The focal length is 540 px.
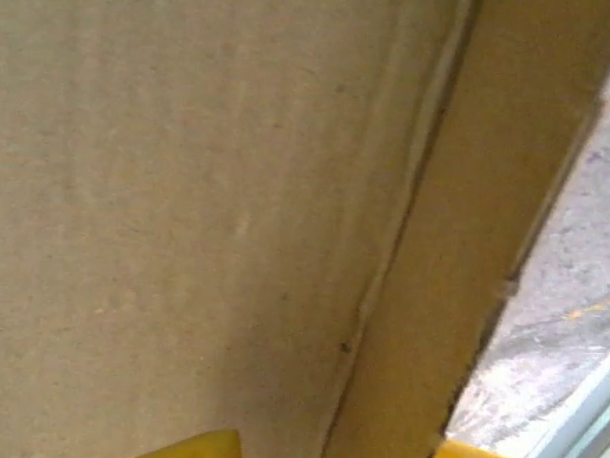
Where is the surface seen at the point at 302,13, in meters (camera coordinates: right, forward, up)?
(0.000, 0.075, 0.029)

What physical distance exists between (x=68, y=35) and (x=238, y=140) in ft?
0.088

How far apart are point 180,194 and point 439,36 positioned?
4.5cm

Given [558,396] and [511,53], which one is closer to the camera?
[511,53]

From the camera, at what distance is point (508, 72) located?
6.8 cm

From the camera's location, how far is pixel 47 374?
0.098 meters

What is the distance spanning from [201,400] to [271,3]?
0.238ft

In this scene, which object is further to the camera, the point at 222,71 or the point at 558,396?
the point at 558,396

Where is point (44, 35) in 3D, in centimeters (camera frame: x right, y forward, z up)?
(-3.5, 7.4, 2.6)

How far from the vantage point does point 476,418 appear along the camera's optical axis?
11.6cm

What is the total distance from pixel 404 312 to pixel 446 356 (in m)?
0.015

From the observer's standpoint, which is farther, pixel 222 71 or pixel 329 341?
pixel 329 341

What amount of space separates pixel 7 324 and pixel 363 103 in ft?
0.231

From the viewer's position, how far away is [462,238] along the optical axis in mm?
72

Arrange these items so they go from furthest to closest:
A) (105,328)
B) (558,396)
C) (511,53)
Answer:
(558,396) > (105,328) > (511,53)

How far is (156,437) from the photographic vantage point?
10.8cm

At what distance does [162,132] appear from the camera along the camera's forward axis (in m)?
0.081

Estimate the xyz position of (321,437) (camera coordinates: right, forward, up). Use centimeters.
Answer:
(0.3, 11.2, -4.4)

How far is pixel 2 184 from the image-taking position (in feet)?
0.265

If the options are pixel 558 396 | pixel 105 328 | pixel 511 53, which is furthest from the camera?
pixel 558 396

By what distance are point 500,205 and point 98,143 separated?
0.187 ft

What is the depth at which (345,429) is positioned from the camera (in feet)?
0.336

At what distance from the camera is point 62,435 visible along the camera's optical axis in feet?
0.344
